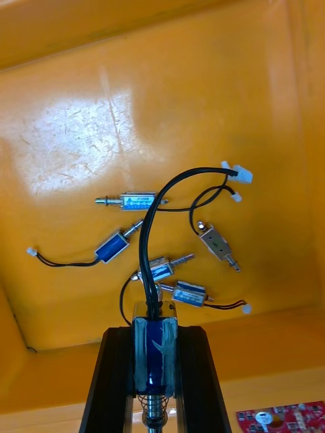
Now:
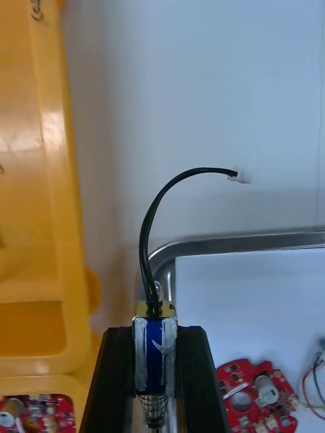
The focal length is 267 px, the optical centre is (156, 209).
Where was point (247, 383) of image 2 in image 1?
out of view
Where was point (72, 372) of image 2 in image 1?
out of view
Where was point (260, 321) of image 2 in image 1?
out of view
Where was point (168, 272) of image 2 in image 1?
out of view
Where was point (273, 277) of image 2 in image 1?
out of view
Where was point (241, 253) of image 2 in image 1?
out of view
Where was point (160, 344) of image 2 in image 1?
moved
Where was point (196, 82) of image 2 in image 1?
out of view
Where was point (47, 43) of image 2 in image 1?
out of view
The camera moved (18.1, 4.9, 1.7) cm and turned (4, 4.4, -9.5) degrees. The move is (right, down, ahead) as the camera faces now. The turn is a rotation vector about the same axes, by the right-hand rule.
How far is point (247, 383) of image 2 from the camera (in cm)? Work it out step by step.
Same point in image 1: out of view, so can't triangulate
Depth: about 24.1 cm
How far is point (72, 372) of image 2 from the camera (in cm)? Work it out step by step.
Same point in image 1: out of view, so can't triangulate
Depth: about 17.8 cm
